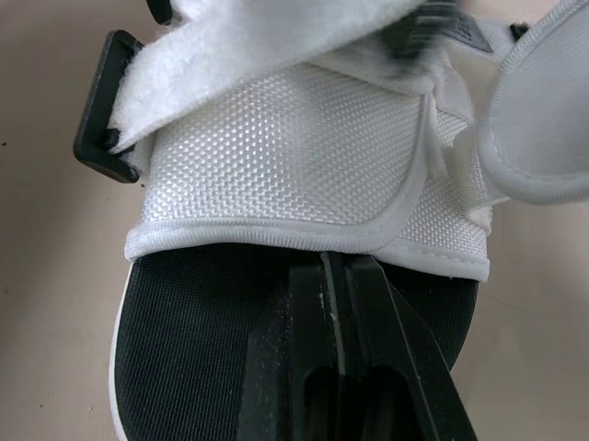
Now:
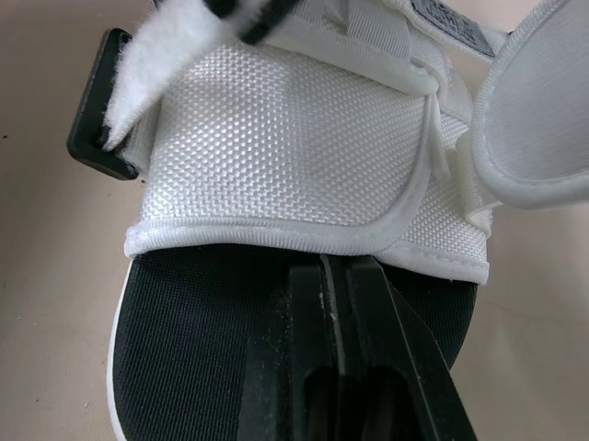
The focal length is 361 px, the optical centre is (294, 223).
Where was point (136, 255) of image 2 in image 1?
[136, 258]
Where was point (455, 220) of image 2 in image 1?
[453, 218]
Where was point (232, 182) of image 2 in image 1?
[230, 182]
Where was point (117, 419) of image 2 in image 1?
[119, 421]
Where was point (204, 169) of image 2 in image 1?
[202, 169]
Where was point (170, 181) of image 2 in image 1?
[169, 183]
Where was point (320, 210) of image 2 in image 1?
[318, 209]
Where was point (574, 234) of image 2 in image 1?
[575, 231]
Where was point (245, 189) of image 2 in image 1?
[243, 189]
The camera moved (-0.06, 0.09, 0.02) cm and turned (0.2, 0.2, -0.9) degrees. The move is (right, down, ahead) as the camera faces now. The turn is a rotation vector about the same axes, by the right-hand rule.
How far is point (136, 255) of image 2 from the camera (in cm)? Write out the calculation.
Same point in image 1: (136, 258)
Lens distortion: small
Without the rotation = (136, 258) rotated by (-0.2, -0.2, 0.9) degrees = (134, 257)
Shift in x = 134 - 136 = -2 px, too small to triangulate
Depth ≈ 8.6 cm
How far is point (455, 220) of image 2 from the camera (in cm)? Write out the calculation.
Same point in image 1: (453, 218)
Lens distortion: small
Without the rotation = (453, 218) rotated by (-0.2, -0.2, 0.9) degrees = (452, 222)
Shift in x = 452 - 455 = -3 px, too small to triangulate
Depth ≈ 10.0 cm
